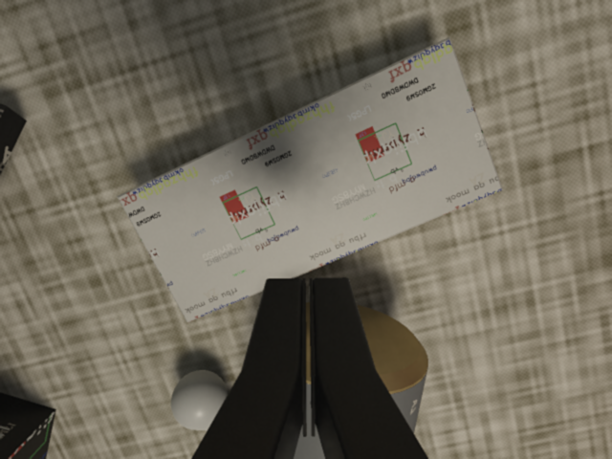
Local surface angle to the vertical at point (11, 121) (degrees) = 0°
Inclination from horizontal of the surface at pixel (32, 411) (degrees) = 90°
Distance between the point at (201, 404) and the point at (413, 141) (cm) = 15 cm
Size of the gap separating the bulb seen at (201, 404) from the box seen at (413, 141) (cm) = 3 cm
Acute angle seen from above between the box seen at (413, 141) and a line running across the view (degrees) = 25°
